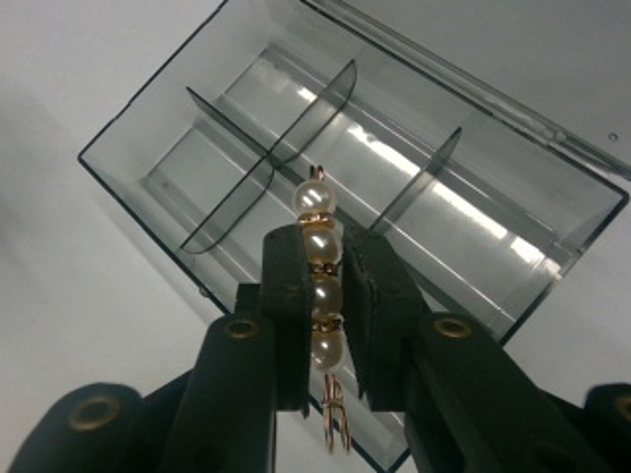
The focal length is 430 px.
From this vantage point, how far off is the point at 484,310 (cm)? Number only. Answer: 18.3
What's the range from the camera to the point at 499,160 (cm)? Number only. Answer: 19.4
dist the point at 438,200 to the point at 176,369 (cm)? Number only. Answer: 14.6
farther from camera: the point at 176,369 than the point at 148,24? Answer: no
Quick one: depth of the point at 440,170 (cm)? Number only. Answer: 20.2
